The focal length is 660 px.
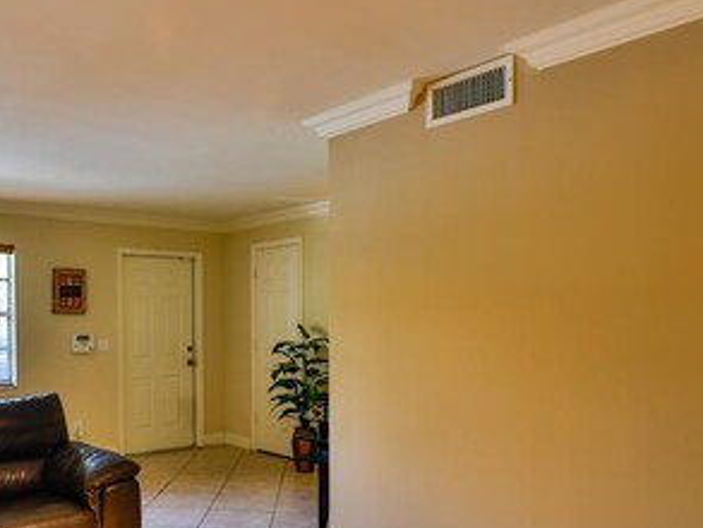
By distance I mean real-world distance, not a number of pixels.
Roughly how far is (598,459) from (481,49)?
5.30ft

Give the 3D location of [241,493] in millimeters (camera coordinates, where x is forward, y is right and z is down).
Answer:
(4875, -847, 1766)

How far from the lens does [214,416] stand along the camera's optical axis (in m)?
6.71

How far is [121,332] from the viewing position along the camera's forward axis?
236 inches

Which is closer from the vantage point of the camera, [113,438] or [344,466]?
[344,466]

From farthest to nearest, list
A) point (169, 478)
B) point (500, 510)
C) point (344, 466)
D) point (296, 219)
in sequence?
1. point (296, 219)
2. point (169, 478)
3. point (344, 466)
4. point (500, 510)

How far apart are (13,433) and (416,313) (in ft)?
7.23

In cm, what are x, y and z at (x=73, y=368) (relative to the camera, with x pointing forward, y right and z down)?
(559, -255, 95)

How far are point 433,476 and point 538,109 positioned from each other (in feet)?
5.25

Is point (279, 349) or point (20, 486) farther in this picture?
point (279, 349)

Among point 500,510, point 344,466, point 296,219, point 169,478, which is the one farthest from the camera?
point 296,219

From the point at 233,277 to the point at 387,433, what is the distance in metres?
3.84

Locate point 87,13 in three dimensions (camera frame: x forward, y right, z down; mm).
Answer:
(2174, -899, -854)

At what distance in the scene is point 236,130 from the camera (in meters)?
3.63

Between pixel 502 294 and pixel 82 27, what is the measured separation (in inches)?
76.1

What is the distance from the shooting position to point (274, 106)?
10.8ft

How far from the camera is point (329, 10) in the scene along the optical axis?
238 centimetres

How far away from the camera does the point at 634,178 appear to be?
262cm

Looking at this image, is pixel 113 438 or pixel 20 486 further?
pixel 113 438

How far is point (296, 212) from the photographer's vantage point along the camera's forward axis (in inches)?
242

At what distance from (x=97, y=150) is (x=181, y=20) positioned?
1.76 metres

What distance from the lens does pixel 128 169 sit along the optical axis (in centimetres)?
431

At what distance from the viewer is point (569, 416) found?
270cm
